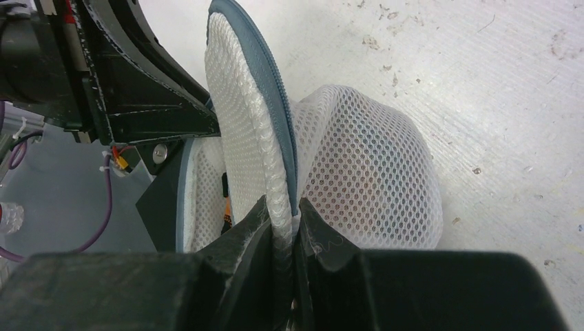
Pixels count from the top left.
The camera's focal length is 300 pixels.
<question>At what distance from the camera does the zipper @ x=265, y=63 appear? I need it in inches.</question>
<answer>approx. 4.5 inches</answer>
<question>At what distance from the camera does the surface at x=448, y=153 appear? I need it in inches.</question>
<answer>approx. 9.9 inches</answer>
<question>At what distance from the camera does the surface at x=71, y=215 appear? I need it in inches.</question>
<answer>approx. 20.5 inches</answer>
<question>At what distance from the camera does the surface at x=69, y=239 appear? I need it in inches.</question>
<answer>approx. 20.1 inches</answer>
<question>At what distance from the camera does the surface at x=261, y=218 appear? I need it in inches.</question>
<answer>approx. 4.3 inches</answer>
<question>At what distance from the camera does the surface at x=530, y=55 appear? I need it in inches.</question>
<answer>approx. 9.2 inches</answer>
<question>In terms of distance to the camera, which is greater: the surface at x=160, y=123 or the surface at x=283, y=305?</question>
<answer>the surface at x=160, y=123</answer>
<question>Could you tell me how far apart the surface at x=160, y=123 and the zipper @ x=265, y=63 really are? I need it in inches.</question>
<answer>approx. 5.5 inches</answer>
